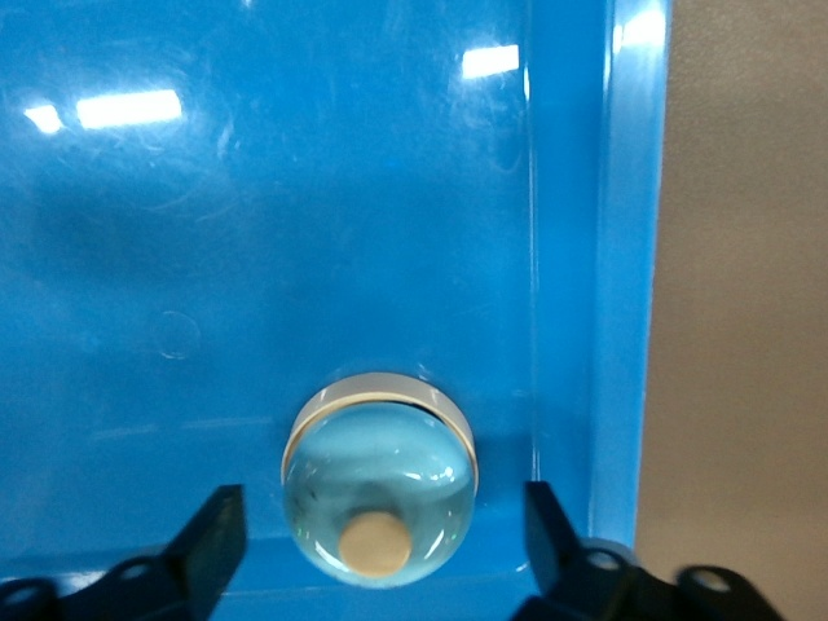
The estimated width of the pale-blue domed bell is 2.3 in.
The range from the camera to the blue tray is 5.9 in.
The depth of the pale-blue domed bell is 5.4 in.
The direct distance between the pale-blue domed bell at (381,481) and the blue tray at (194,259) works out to 3.4 in.
